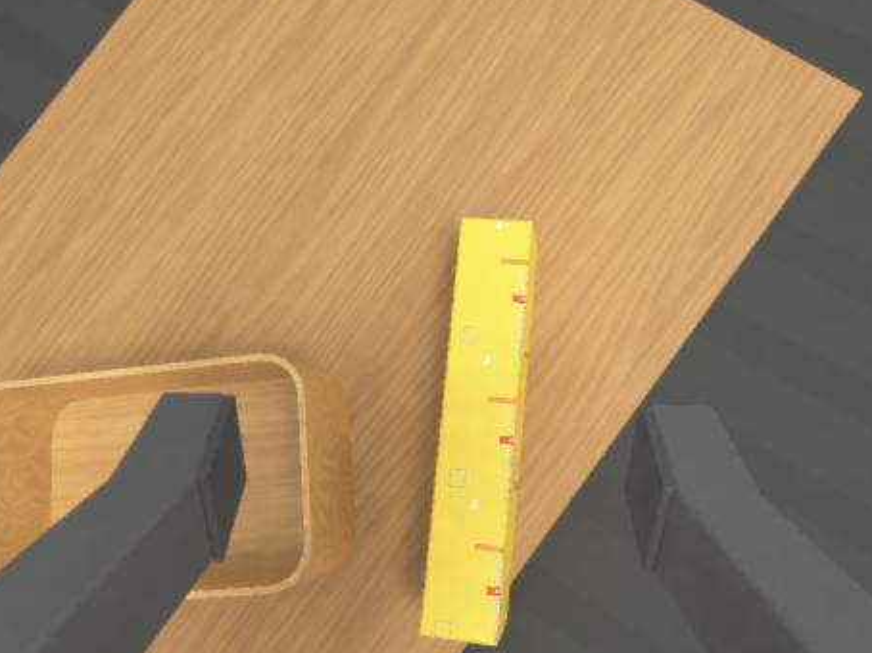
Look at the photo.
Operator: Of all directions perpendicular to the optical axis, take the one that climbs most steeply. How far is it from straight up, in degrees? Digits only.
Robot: 77
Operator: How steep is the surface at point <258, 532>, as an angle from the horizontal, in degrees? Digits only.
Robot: 0
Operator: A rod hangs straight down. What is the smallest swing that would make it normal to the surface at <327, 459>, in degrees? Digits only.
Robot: 90
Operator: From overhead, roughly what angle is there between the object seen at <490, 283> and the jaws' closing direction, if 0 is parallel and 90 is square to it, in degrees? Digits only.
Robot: 86
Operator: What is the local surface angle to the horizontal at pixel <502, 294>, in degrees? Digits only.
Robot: 0
